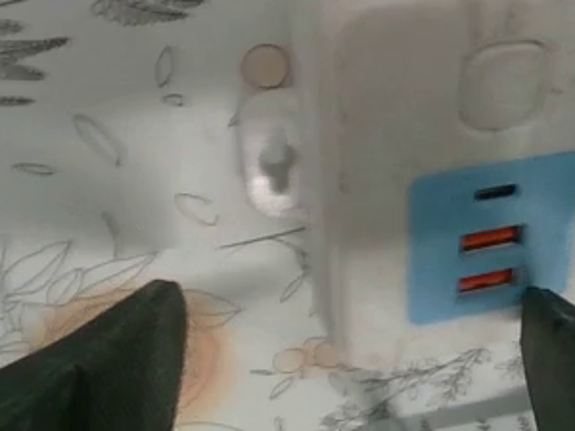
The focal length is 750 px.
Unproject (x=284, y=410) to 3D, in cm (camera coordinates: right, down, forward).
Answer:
(0.0, 5.0, 19.5)

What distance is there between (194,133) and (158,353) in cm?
4.5

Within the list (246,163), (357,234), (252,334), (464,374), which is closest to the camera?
(357,234)

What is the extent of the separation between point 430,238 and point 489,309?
0.02 m

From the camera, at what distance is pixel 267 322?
0.586ft

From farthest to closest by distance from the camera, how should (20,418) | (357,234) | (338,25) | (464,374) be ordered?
(464,374)
(357,234)
(338,25)
(20,418)

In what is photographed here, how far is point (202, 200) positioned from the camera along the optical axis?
0.520ft

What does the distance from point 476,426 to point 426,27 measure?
0.14 meters

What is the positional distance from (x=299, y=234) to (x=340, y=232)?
0.04 m

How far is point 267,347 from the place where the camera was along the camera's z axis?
183 mm

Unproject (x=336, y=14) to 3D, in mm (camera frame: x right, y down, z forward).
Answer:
(7, -30, 112)

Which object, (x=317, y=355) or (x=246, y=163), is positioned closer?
(x=246, y=163)

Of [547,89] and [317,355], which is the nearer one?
[547,89]

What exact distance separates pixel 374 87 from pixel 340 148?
0.01 meters

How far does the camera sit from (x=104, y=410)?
10.2 cm

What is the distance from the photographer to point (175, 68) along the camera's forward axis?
0.14m

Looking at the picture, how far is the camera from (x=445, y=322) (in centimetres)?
14.7

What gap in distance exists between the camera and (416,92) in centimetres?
12.0

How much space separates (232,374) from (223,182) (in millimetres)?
53

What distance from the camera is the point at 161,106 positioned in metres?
0.15

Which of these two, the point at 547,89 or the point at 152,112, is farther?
the point at 152,112

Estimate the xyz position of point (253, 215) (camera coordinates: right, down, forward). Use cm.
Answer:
(-0.7, 0.0, 16.2)

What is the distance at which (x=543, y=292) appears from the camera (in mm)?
133
